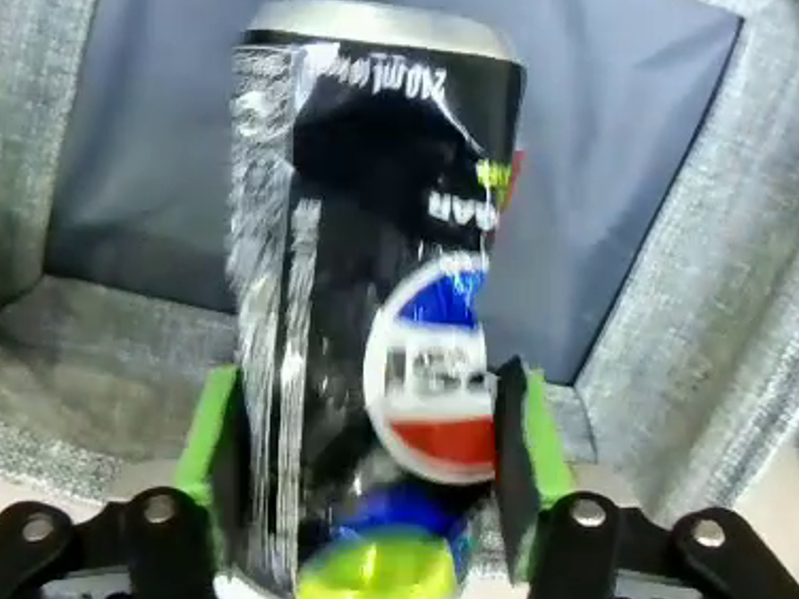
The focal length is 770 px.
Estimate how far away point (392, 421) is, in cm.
12.0
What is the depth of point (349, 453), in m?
0.12
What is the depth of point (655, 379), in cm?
27.6
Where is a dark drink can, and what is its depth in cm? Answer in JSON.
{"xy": [375, 113], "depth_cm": 11.1}
